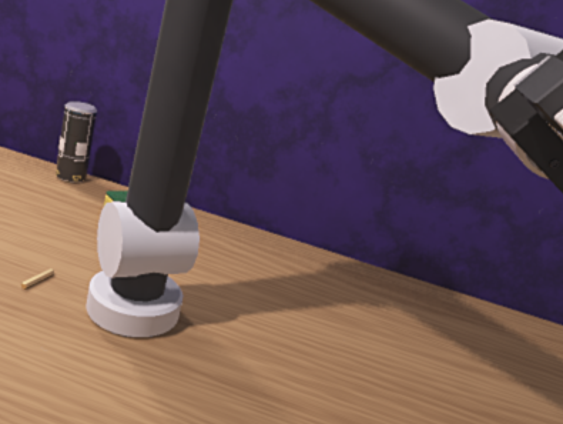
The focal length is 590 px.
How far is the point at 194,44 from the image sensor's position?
1.807 ft

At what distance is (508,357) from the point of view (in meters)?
0.842

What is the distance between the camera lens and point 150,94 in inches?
22.88

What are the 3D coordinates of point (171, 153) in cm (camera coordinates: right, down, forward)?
(-11.4, -6.0, 59.3)

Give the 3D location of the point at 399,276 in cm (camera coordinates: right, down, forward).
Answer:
(19.7, 10.7, 100.4)

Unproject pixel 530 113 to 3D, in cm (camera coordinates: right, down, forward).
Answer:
(12.8, -5.1, 30.7)

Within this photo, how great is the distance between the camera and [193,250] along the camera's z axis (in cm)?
65.4

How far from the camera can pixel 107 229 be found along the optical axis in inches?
25.28

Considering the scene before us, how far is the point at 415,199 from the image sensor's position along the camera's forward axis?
3.361ft

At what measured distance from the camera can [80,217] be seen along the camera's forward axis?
0.890 metres

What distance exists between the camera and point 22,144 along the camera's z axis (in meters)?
1.125

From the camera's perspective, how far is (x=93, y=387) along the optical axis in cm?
56.5
